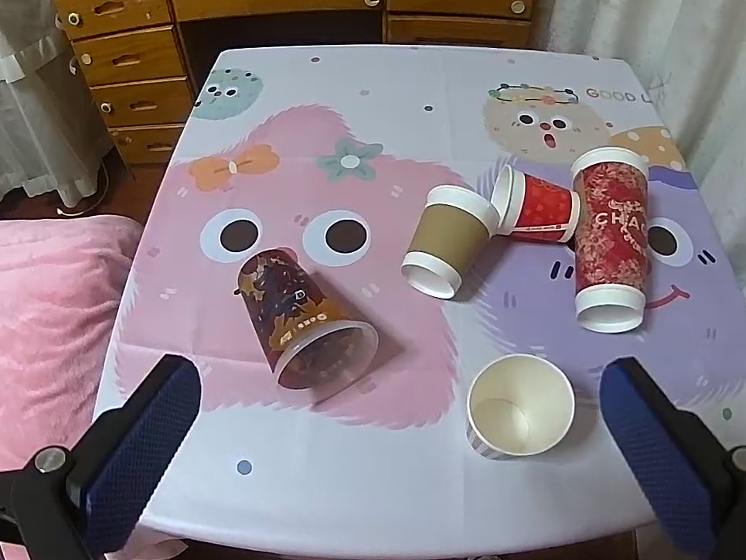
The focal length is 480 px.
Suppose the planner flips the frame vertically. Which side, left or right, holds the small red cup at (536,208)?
Right
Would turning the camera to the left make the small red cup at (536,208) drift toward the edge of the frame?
Yes
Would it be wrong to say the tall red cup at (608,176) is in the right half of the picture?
No
